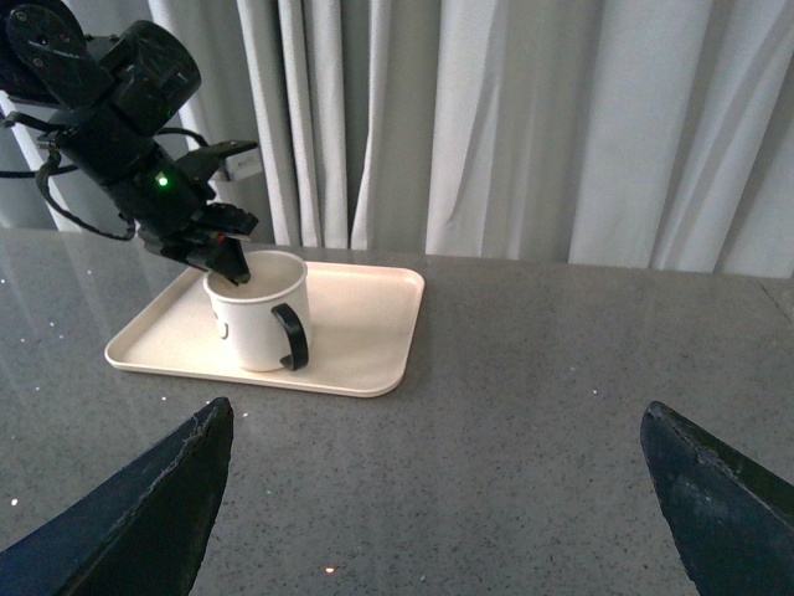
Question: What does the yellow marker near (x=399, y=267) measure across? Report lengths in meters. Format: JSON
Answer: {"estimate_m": null}

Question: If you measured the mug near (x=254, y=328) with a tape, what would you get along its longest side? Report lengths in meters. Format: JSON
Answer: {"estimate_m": 0.125}

